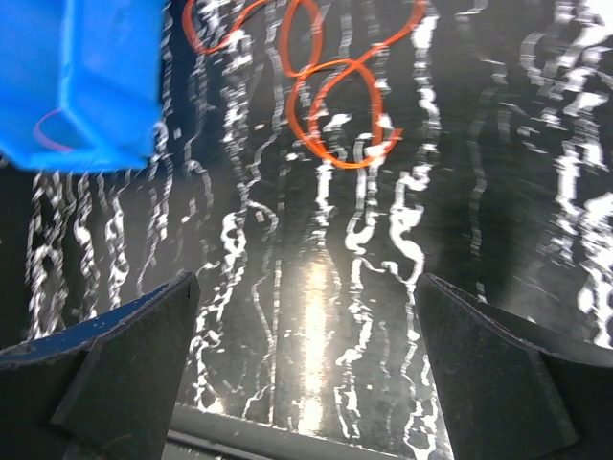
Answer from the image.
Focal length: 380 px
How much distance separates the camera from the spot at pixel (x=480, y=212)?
~294 millimeters.
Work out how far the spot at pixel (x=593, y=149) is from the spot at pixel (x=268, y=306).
~292 millimeters.
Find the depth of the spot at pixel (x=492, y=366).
~87 millimeters.
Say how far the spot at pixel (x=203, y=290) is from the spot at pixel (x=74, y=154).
~195 millimeters.
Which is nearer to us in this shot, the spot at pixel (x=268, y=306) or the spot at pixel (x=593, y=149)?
The spot at pixel (x=593, y=149).
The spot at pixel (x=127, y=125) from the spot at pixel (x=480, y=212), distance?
~345 millimeters.
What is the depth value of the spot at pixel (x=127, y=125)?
~380 millimeters.
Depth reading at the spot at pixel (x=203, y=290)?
~388 millimeters.
